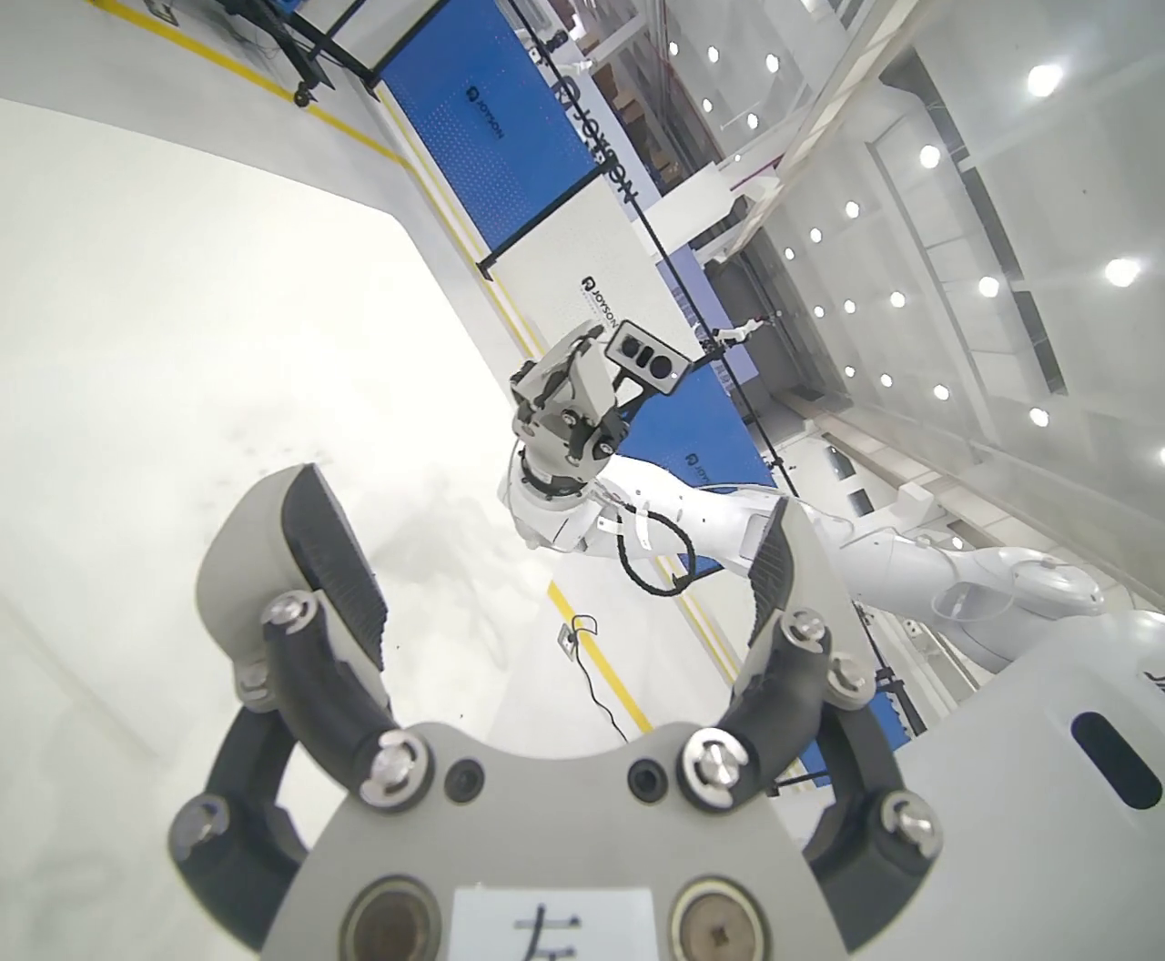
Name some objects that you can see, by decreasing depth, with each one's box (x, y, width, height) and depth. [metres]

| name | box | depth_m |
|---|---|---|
| blue partition panel | [619, 366, 154, 207] | 2.986 |
| white partition panel | [491, 178, 209, 180] | 2.762 |
| blue partition panel | [380, 0, 214, 249] | 2.573 |

